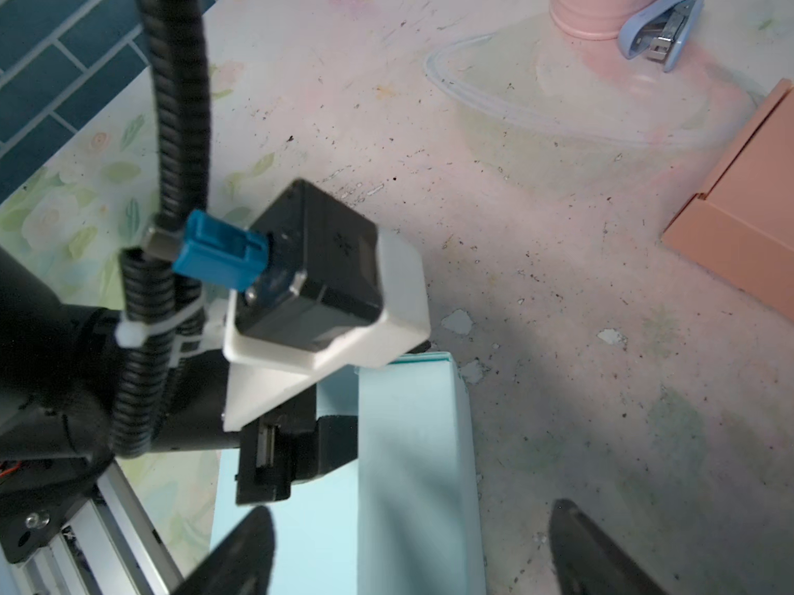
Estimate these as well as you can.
**sideways + vertical offset from gripper axis to the orange box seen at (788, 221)**
Right 8.5 inches / up 1.8 inches.

**Where along the depth axis is the orange box, counting from the camera?**
7.7 inches.

